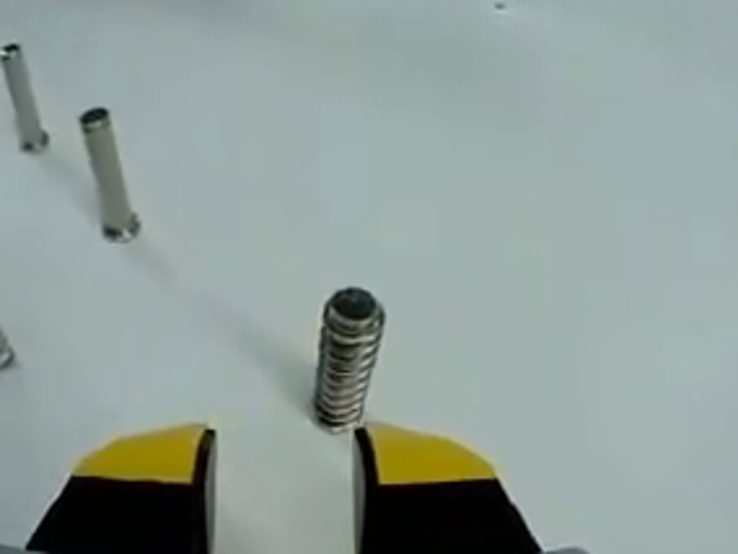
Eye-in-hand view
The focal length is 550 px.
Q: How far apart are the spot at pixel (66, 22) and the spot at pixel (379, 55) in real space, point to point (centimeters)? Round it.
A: 25
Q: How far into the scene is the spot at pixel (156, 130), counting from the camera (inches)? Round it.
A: 10
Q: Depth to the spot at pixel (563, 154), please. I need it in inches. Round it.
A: 11
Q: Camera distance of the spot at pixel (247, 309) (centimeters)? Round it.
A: 20
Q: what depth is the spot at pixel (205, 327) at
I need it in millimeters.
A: 189
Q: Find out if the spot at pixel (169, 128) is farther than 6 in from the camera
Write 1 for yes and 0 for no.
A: 1
